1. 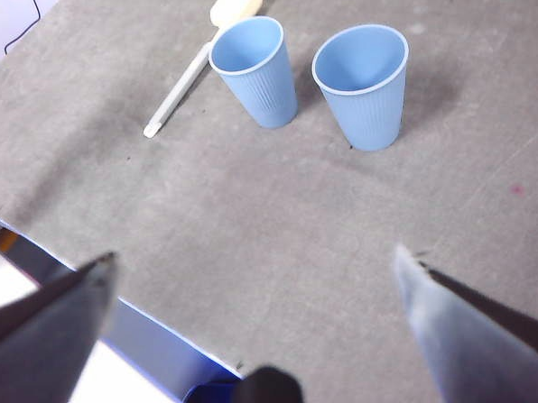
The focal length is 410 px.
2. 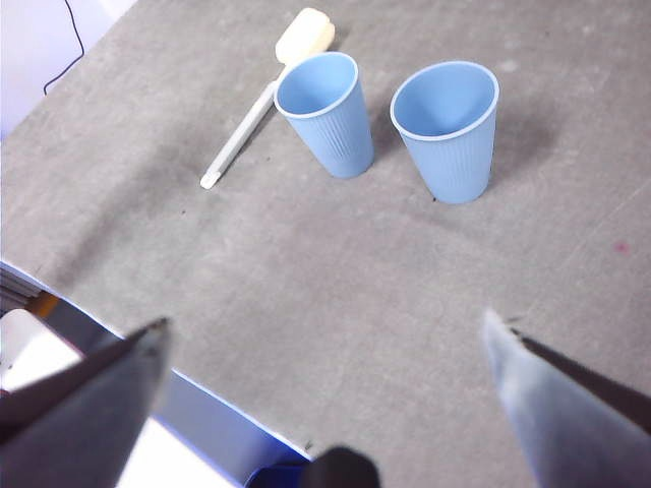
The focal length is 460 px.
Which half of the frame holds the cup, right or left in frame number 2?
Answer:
right
